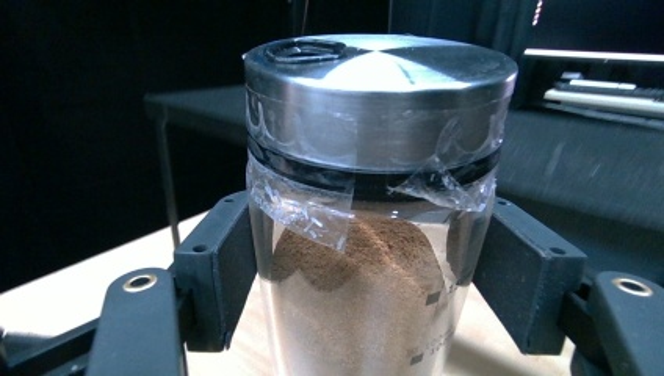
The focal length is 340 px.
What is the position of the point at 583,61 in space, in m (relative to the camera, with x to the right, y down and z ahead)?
(1.085, -0.542, 1.454)

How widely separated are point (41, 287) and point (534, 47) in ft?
6.134

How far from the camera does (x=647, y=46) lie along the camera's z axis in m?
1.312

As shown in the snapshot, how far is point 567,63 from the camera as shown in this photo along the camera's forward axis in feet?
4.895

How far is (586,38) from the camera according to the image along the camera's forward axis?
1.424 meters

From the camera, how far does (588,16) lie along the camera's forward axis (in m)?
1.402

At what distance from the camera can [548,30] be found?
4.904 ft

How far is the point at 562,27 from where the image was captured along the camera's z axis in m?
1.464

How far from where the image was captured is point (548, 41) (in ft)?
4.943

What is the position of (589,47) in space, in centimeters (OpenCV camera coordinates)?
(109.0, -59.1, 142.5)

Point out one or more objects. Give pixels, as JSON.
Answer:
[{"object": "taped steel lid", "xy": [379, 94]}]

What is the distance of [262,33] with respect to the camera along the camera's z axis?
118.9 cm
